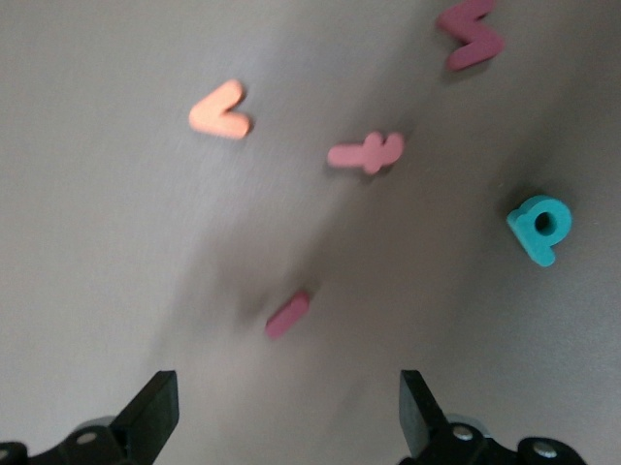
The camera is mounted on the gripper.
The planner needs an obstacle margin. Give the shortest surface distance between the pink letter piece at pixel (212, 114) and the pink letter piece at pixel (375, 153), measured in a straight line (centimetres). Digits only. 3.7
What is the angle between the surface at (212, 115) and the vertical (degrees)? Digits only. 86
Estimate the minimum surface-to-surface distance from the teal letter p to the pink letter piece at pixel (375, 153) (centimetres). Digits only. 6.2
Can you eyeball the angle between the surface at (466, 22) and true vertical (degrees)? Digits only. 79
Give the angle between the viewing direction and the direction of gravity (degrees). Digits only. 15
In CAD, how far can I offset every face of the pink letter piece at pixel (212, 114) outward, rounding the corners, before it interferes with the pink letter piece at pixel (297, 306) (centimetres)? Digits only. 8.1
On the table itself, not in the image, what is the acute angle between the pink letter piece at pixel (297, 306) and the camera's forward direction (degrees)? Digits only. 40
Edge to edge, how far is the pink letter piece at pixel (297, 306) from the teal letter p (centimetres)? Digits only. 10.4
